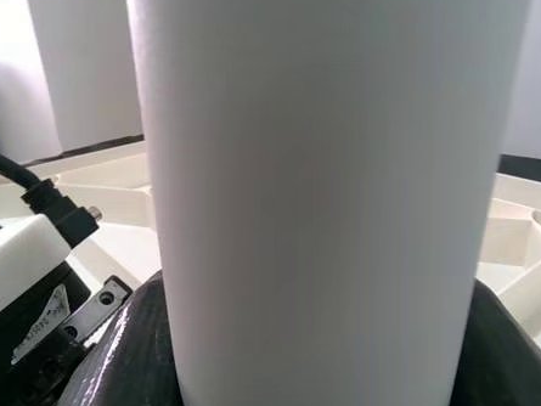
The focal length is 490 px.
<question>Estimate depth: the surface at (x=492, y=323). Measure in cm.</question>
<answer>around 6 cm</answer>
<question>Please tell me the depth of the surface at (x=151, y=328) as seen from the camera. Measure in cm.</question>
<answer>around 6 cm</answer>
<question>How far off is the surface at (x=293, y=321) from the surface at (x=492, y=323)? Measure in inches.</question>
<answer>around 1 in</answer>
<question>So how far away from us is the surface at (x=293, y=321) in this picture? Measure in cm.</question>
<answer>around 5 cm</answer>
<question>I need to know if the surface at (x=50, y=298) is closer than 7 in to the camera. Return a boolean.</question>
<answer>true</answer>
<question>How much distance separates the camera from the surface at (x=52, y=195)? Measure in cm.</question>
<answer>around 15 cm</answer>
